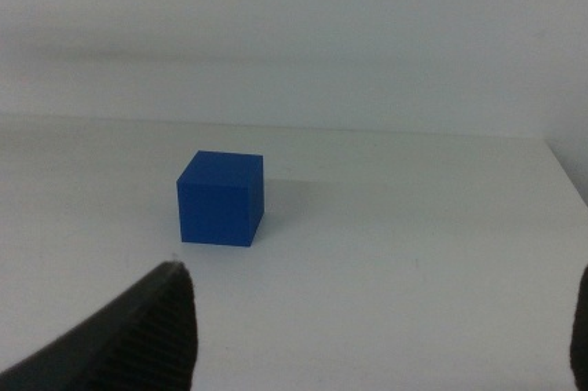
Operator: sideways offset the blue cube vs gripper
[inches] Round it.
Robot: 4 inches left.
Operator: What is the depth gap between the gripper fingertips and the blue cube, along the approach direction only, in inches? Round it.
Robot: 12 inches.
